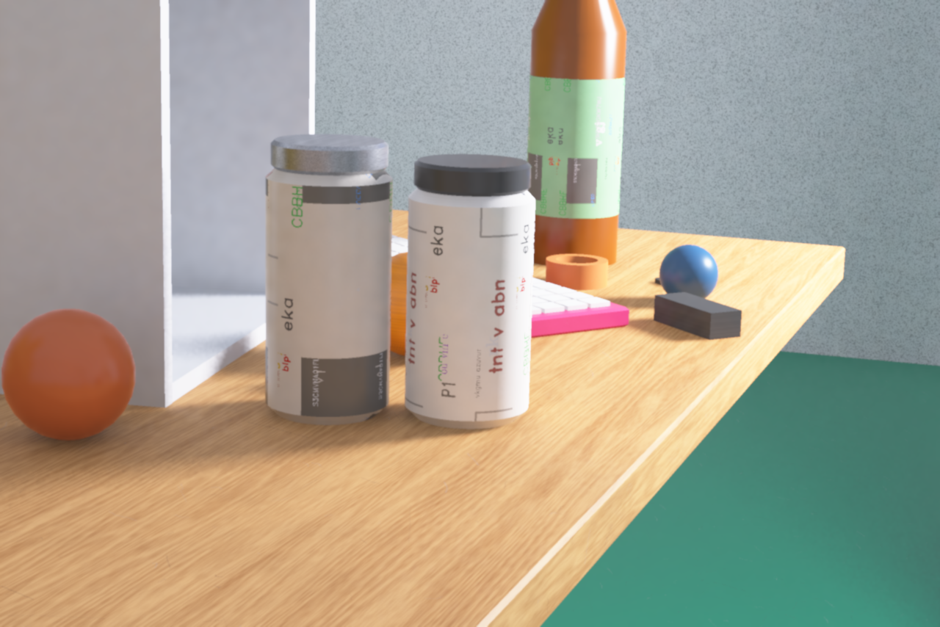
The ball at [689, 271] lies at a distance from the surface at [189, 51] of about 0.38m.
Between the surface at [519, 152] and the surface at [251, 302], the one that comes first in depth is the surface at [251, 302].
Comparing the jar at [469, 290] and the ball at [689, 271], the more distant object is the ball.
Along the camera's viewing axis, the surface at [43, 622] is 0.65m out.
